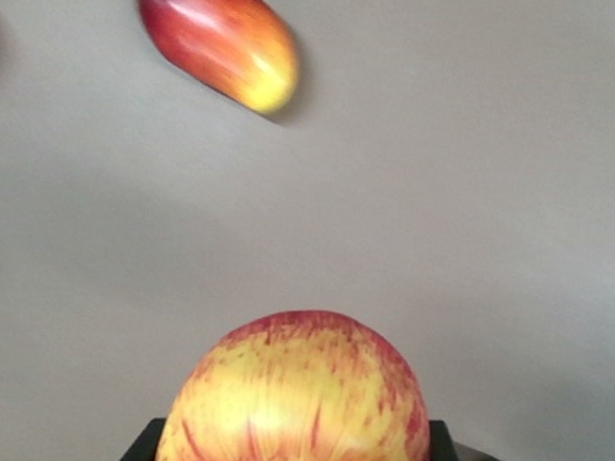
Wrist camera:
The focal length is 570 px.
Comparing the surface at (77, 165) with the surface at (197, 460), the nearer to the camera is the surface at (197, 460).
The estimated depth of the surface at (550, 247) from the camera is three hundred seventy-eight millimetres.
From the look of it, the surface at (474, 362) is three hundred eighty-six millimetres from the camera.
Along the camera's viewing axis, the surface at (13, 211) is four hundred twenty-four millimetres out.
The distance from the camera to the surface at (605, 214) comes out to three hundred seventy-two millimetres.
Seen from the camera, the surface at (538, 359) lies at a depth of three hundred eighty-one millimetres.
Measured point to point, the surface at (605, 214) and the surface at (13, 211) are four hundred twenty-two millimetres apart.
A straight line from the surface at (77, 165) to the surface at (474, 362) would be three hundred seventeen millimetres long.
